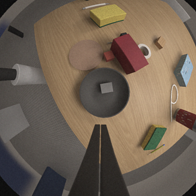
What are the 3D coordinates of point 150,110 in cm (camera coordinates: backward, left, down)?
(-22.1, -17.5, 4.1)

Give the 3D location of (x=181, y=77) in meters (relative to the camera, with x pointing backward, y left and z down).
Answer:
(-0.168, -0.305, -0.075)

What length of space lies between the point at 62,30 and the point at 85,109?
27.7 cm

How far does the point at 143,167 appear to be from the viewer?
4.859 feet

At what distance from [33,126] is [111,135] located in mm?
1824

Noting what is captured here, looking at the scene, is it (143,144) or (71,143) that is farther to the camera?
(71,143)

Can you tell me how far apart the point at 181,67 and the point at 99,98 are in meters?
0.329

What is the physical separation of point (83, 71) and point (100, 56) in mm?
61

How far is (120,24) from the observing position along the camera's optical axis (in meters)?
0.174

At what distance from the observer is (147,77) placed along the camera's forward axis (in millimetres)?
204

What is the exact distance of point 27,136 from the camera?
1.327 m

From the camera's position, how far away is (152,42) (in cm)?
18.1

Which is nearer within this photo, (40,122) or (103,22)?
(103,22)

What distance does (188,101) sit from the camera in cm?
21.4

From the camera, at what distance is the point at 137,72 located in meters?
0.202

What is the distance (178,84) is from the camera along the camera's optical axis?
0.666ft

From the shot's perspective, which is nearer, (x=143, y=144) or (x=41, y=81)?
(x=143, y=144)
